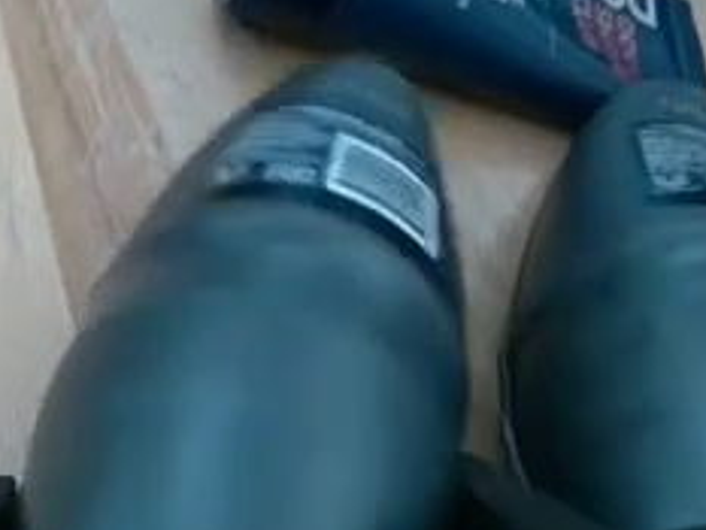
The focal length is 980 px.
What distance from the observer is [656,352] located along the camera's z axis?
11.9 centimetres

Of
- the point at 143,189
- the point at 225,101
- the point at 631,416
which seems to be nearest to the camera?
the point at 631,416

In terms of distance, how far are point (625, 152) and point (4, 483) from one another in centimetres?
10.5

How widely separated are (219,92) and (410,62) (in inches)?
1.46

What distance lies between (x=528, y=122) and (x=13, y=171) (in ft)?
0.34

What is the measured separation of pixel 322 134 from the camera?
0.408 ft

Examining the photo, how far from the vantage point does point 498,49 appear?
0.638 ft

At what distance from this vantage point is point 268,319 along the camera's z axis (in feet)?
0.32

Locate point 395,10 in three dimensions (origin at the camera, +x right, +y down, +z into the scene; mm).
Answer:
(6, -46, 186)

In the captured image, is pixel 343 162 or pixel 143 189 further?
pixel 143 189

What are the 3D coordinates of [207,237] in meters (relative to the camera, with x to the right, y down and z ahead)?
(-0.016, -0.003, 0.106)

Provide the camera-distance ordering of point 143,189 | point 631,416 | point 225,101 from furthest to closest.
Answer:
point 225,101, point 143,189, point 631,416

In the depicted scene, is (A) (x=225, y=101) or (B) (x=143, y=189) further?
(A) (x=225, y=101)

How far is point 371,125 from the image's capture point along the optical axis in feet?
0.43

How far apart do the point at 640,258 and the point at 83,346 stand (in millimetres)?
71

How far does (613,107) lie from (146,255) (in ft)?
0.33

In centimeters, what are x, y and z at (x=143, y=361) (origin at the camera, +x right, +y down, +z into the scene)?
(-2.0, 0.9, 9.4)

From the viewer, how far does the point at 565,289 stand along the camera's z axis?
5.31 inches

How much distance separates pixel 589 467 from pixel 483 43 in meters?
0.10

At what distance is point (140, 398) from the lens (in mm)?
90

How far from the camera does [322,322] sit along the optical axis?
0.325 feet

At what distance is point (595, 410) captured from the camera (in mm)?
116
